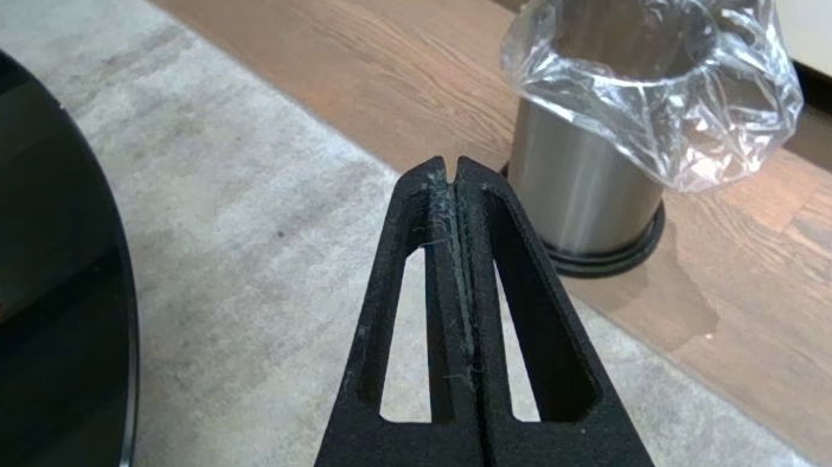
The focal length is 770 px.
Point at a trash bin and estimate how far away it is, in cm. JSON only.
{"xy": [645, 58], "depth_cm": 93.8}
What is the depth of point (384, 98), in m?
1.240
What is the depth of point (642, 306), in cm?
97.0
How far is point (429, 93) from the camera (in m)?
1.246
